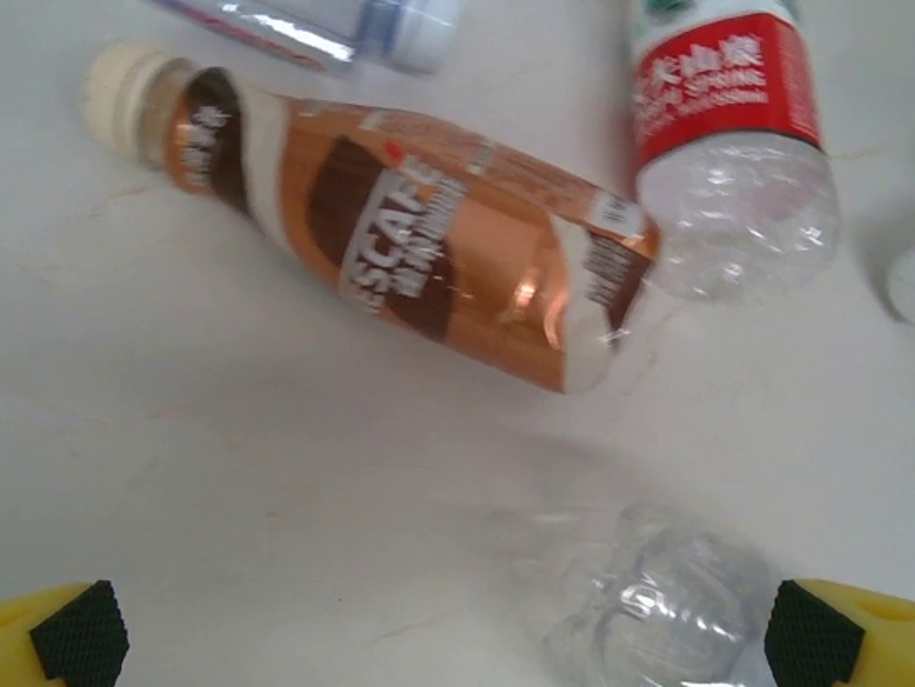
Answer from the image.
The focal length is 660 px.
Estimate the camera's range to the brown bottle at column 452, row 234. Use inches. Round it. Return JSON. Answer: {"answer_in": 6}
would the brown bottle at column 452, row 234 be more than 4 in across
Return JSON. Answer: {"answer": false}
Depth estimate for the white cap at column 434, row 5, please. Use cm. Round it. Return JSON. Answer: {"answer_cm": 21}
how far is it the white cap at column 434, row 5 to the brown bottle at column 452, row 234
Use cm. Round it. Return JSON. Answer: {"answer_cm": 9}
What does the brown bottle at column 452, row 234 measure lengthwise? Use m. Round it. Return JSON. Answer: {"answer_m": 0.16}
